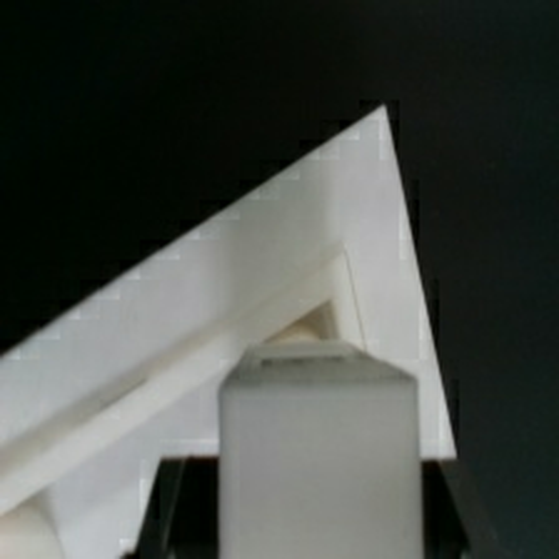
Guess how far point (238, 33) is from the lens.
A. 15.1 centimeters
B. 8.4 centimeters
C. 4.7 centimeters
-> A. 15.1 centimeters
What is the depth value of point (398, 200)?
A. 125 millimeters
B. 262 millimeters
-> A. 125 millimeters
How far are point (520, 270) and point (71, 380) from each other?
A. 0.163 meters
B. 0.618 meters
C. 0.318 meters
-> A. 0.163 meters
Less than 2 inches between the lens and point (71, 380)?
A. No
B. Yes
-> A. No
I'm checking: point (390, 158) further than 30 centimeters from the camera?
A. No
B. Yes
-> A. No
